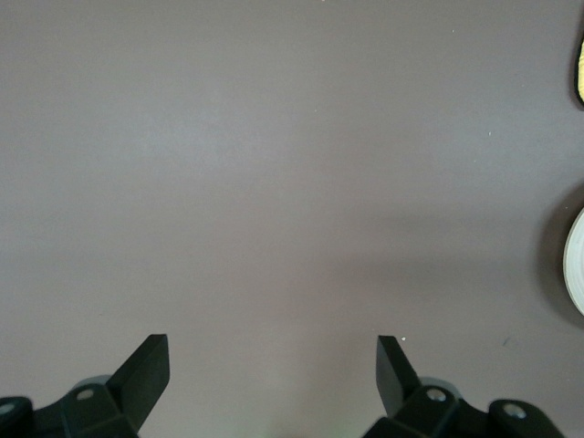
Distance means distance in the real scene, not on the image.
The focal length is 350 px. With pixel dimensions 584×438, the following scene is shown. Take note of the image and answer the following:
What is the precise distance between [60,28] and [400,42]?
1.905ft

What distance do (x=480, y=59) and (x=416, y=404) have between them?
639 mm

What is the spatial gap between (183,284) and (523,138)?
0.65 m

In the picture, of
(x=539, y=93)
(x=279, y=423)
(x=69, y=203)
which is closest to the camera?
(x=539, y=93)

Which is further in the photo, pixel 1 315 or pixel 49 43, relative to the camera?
pixel 1 315

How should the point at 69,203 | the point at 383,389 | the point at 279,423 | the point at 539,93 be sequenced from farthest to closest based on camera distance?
the point at 279,423 → the point at 69,203 → the point at 539,93 → the point at 383,389

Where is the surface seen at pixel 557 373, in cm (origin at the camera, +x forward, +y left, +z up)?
(65.3, -48.8, -28.0)

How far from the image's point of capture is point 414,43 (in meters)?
0.58

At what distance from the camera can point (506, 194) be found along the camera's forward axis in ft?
2.00

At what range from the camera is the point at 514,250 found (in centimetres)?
62.4

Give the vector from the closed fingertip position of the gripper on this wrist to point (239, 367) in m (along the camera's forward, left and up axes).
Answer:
(0.516, 0.097, -0.216)

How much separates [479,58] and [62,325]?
2.959ft

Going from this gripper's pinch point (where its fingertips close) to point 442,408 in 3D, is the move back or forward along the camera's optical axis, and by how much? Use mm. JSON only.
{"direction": "back", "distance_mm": 66}

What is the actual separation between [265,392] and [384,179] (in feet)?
1.52

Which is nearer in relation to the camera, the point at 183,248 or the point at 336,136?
the point at 336,136

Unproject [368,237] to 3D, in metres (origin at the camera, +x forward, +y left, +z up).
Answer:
(0.632, -0.131, -0.026)

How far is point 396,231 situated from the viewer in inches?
24.73

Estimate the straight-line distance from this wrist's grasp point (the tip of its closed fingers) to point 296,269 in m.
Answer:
0.48

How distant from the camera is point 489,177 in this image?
608mm

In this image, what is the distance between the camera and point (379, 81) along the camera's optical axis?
23.36 inches

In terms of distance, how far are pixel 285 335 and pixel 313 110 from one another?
0.41 m

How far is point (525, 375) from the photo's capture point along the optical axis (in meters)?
0.66

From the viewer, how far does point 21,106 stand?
62.8 centimetres

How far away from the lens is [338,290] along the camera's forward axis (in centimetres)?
64.9

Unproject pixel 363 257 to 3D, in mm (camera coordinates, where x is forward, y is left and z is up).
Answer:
(638, -124, -63)

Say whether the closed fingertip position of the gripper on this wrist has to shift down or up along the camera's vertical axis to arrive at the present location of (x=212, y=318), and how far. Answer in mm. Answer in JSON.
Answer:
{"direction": "down", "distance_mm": 118}

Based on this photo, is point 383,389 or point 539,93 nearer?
point 383,389
